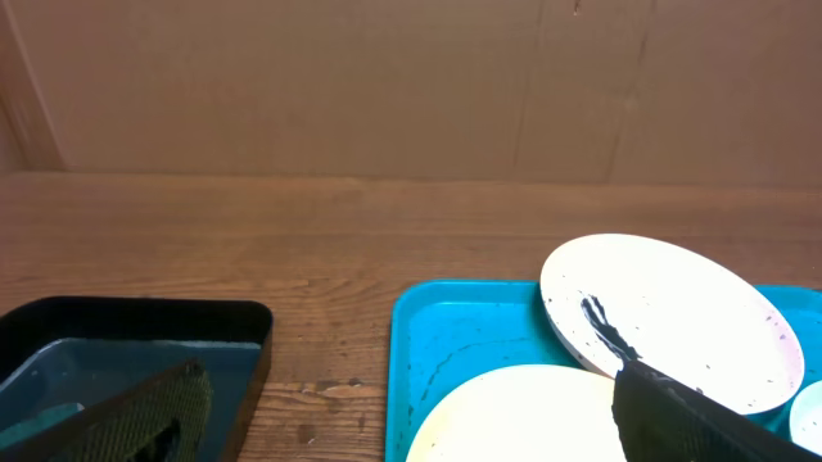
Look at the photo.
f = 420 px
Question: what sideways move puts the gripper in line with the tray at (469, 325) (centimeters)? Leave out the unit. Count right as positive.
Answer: 4.8

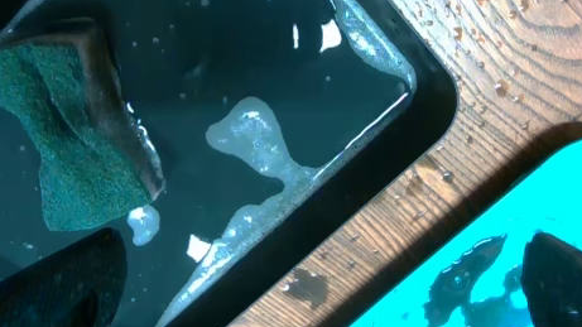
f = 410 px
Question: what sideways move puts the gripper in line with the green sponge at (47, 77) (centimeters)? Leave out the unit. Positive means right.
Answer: -11.7

